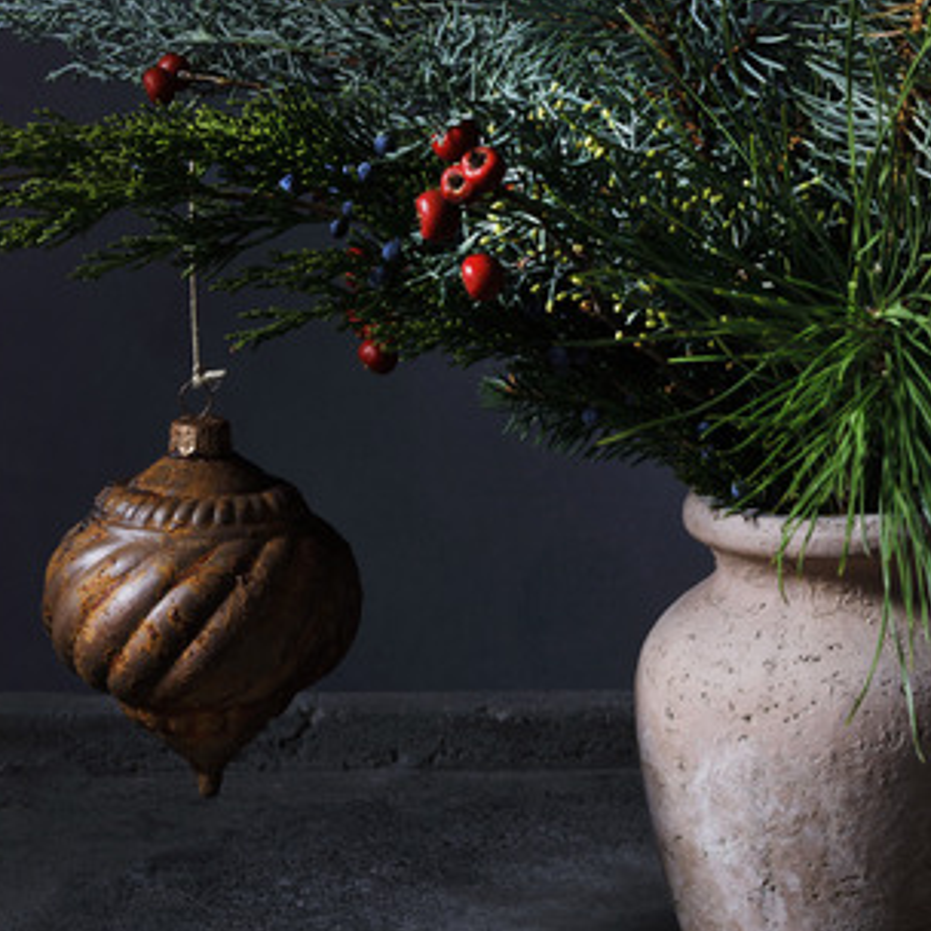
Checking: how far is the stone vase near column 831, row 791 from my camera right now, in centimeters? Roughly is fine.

Approx. 104 cm

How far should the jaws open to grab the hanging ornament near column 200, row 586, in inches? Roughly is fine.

Approx. 3 in

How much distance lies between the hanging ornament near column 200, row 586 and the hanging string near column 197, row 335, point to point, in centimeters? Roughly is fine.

Approx. 9 cm

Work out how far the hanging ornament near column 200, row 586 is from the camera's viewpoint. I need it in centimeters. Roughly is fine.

Approx. 105 cm

